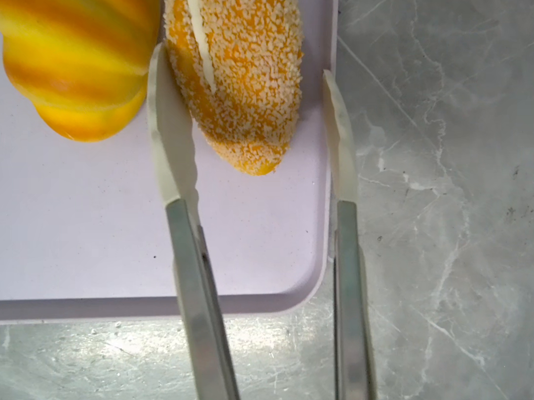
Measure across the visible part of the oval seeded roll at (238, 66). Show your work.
Physical span ≈ 5.3 cm
Opposite edges: (171, 66), (299, 66)
Span in the image = 299 - 171 = 128 px
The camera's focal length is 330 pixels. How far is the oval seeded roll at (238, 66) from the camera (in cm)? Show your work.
Distance from the camera = focal length × physical span / span in the image = 330 × 5.3 / 128 = 13.7 cm
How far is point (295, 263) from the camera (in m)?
0.22
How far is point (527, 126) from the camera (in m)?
0.22
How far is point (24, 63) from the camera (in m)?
0.15
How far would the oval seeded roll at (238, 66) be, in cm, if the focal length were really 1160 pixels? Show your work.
Distance from the camera = focal length × physical span / span in the image = 1160 × 5.3 / 128 = 48.0 cm
